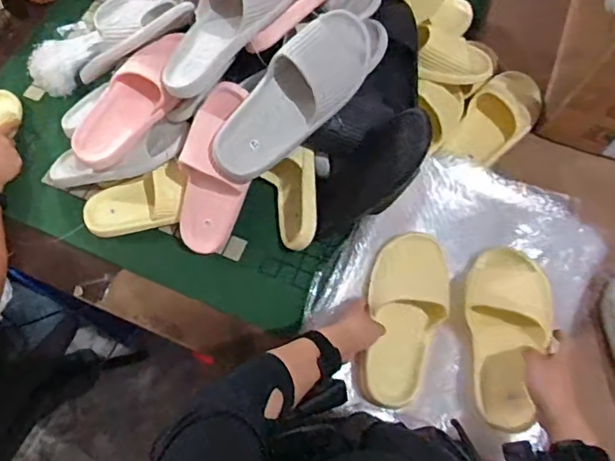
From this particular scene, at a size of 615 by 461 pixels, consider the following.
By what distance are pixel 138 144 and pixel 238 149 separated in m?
0.177

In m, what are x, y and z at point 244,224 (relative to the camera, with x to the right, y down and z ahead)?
(-0.106, -0.011, 0.812)

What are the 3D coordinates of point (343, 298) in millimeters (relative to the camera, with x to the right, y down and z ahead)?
(47, 97, 738)

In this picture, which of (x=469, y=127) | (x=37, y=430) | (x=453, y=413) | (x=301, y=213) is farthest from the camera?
(x=37, y=430)

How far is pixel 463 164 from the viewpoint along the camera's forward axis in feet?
2.740

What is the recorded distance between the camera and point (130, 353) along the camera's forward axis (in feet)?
4.171

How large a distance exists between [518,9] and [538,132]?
1.718 ft

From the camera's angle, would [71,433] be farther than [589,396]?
Yes

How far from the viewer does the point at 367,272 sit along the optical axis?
2.434 feet

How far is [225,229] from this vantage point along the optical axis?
763 mm

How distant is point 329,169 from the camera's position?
0.798 metres

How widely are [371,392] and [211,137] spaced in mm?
404

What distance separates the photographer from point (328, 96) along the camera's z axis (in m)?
0.660

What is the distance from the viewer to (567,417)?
0.593 meters

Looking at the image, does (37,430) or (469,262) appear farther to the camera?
(37,430)

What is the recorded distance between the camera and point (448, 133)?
85.3 cm

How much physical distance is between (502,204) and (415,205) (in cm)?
13.0

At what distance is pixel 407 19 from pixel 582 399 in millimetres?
611

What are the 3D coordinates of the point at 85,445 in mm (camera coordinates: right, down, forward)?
(-570, 549, 1238)

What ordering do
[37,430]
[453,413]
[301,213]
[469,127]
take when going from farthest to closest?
1. [37,430]
2. [469,127]
3. [301,213]
4. [453,413]

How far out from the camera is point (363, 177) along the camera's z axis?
76.4 centimetres

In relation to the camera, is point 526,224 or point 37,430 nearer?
point 526,224

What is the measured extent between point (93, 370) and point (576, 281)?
109.2 centimetres
